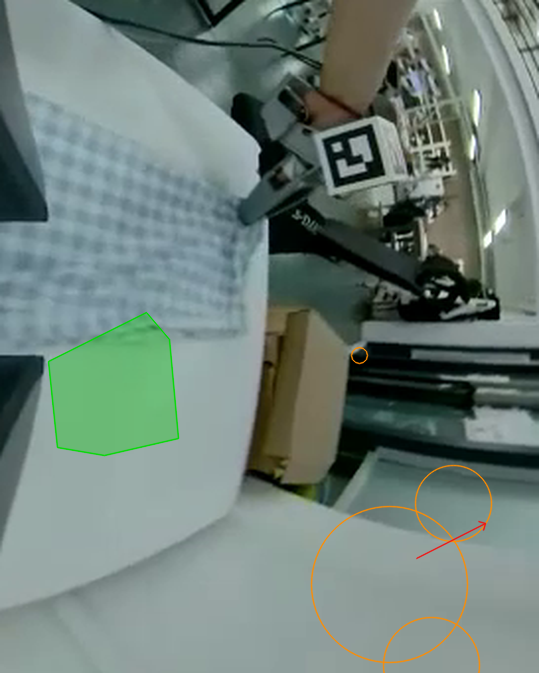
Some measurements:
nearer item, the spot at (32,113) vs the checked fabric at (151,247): the spot at (32,113)
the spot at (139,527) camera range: 0.301 metres
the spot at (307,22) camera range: 2.500 metres
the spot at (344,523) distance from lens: 0.445 metres
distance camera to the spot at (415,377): 2.222 metres
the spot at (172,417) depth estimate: 0.326 metres
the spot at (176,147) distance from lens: 0.283 metres
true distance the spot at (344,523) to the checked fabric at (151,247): 0.479 metres
